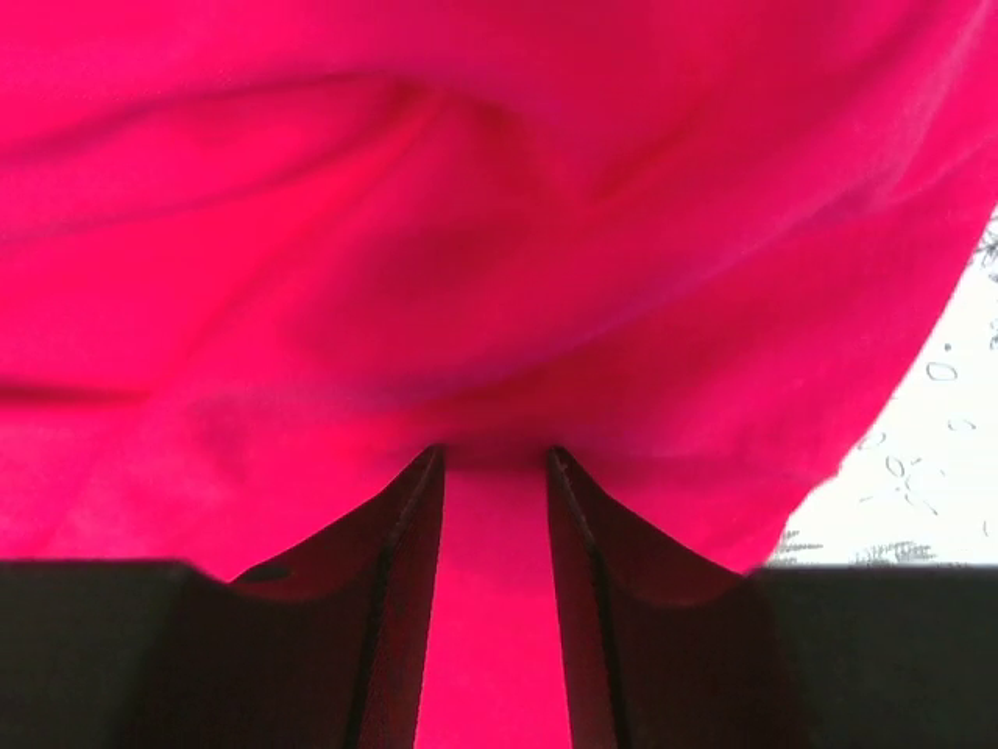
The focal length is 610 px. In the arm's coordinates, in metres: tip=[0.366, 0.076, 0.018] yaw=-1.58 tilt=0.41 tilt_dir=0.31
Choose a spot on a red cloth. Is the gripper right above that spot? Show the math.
Red cloth: pixel (317, 241)
Where the gripper would land: (493, 460)
Offset right in the image ≈ -0.036 m
Offset up in the image ≈ 0.053 m
Image right, in the arm's axes = (cos(yaw), sin(yaw)) = (cos(-1.58), sin(-1.58)) = (-0.009, -1.000)
Image up, in the arm's axes = (-sin(yaw), cos(yaw)) = (1.000, -0.009)
Move = offset right · image right + offset up · image up = -0.036 · (-0.009, -1.000) + 0.053 · (1.000, -0.009) = (0.053, 0.036) m
Goal = tip + move = (0.366, 0.076) + (0.053, 0.036) = (0.419, 0.112) m
Distance to move = √(0.053² + 0.036²) = 0.064 m
Lined up (within 0.02 m)? 0.064 ≥ 0.02, so no
